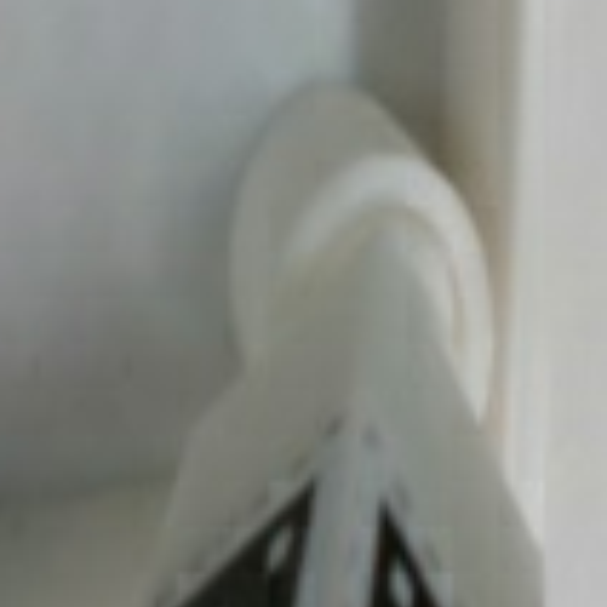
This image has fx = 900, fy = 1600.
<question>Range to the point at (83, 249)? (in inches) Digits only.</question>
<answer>5.5</answer>
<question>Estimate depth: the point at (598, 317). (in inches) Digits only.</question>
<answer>5.3</answer>
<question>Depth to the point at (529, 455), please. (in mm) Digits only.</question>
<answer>136</answer>
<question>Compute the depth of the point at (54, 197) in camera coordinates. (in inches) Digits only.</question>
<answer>5.4</answer>
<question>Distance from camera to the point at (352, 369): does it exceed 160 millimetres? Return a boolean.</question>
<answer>false</answer>
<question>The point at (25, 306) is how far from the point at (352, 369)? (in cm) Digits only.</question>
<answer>6.5</answer>
